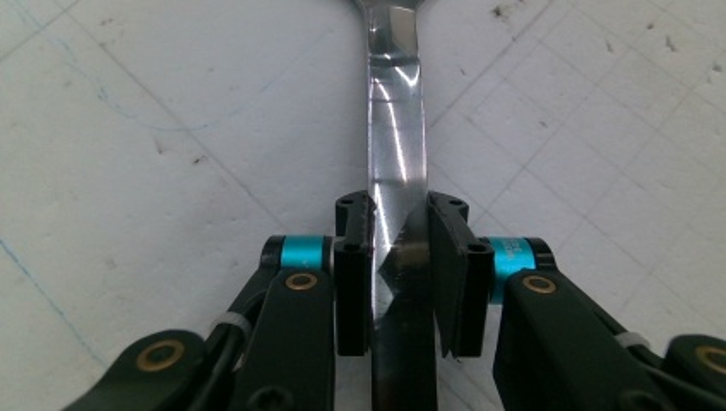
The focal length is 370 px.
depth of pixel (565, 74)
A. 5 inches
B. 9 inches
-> A
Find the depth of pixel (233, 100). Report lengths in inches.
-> 5 inches.
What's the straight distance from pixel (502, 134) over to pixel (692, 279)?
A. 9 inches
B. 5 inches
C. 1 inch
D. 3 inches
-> D
